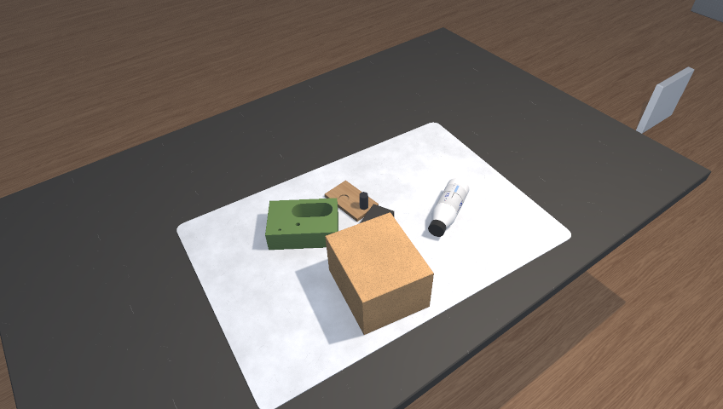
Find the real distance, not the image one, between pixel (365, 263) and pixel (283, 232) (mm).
187

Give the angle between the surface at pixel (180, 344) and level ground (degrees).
0

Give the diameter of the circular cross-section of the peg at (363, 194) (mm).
17

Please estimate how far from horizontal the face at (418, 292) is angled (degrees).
90

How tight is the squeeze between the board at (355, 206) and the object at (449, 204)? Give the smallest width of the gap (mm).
106

